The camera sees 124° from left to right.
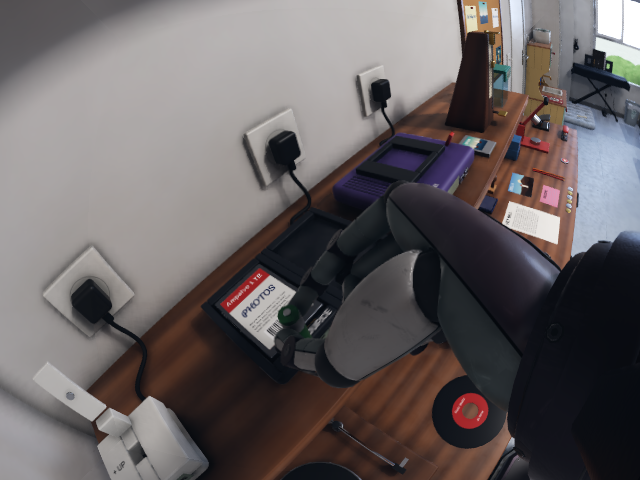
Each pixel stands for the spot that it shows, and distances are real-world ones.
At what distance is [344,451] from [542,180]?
1.21m

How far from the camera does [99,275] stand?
261 mm

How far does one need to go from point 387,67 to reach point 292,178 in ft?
1.10

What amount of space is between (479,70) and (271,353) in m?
0.58

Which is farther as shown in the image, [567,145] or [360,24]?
[567,145]

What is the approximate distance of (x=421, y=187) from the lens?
11.1cm

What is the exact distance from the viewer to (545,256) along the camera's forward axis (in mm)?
66

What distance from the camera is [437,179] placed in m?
0.37

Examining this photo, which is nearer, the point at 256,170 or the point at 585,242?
the point at 256,170

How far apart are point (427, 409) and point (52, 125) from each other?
773 mm

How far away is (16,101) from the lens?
5.68 inches

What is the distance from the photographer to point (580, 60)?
2710 mm

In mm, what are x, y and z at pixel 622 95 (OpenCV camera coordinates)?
(4763, -2275, 2462)

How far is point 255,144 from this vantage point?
14.33 inches

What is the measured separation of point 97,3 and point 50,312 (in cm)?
33.0

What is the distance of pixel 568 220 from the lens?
2.601 feet

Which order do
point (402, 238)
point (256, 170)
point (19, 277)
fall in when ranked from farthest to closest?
1. point (256, 170)
2. point (19, 277)
3. point (402, 238)

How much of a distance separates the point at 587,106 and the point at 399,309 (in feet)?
18.84

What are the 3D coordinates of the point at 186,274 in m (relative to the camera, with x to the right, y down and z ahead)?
(-0.176, 0.046, 0.362)

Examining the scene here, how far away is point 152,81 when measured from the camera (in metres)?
0.24

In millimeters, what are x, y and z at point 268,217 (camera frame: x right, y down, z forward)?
(-77, -34, 438)

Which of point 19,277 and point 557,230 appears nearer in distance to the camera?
point 19,277

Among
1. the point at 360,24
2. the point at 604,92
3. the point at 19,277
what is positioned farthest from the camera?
the point at 604,92
